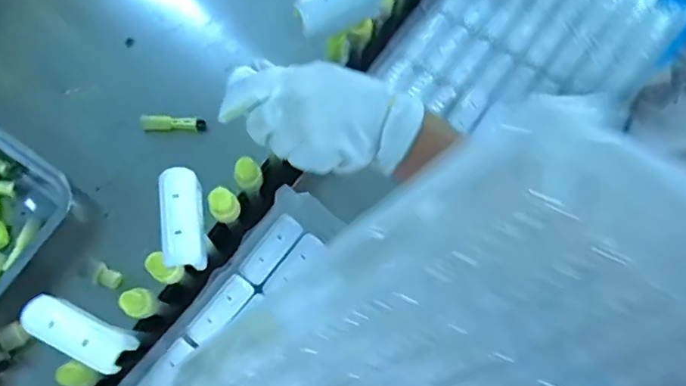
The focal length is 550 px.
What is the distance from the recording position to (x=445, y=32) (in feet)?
2.32

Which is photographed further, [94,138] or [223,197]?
[94,138]

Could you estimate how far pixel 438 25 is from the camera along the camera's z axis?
0.71 metres

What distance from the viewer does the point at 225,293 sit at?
21.29 inches

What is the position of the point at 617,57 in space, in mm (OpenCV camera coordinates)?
(328, -161, 686)

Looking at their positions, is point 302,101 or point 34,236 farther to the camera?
point 34,236

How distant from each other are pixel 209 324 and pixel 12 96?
689mm

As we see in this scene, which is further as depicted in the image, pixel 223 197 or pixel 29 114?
pixel 29 114

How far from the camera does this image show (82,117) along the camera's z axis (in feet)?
2.35

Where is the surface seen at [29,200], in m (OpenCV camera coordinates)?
(-0.390, 0.009, 0.672)

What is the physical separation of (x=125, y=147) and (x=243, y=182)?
292 mm

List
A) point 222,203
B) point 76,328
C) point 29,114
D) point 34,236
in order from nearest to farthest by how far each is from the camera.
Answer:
point 76,328 < point 222,203 < point 34,236 < point 29,114

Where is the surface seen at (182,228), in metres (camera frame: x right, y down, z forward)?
(-0.122, 0.027, 0.415)

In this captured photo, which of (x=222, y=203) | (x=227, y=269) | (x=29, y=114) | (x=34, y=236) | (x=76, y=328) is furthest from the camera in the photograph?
(x=29, y=114)

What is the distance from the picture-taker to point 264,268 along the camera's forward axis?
1.800 ft

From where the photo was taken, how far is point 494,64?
0.69m

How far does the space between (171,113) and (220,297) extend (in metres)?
0.31

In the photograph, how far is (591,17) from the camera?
69.7 cm

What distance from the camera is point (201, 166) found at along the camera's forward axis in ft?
2.44

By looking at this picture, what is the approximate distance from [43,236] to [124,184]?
0.394 feet

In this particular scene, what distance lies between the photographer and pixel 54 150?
716 millimetres

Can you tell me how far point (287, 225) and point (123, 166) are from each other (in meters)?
0.29

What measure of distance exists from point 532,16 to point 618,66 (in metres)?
0.12
